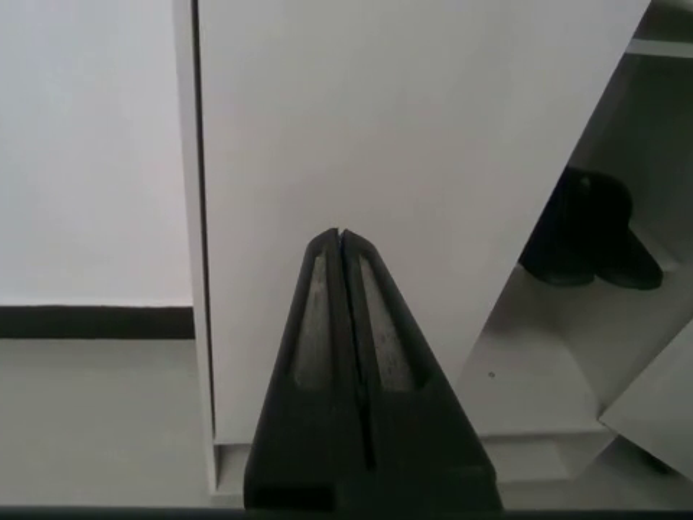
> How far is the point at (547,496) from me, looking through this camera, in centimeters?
About 70.9 cm
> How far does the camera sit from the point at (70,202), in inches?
About 23.6 in
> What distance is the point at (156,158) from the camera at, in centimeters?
About 58.2 cm
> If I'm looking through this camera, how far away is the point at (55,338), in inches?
About 28.6 in
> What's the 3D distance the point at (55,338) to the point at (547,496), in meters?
About 0.796 m
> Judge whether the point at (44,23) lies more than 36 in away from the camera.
No
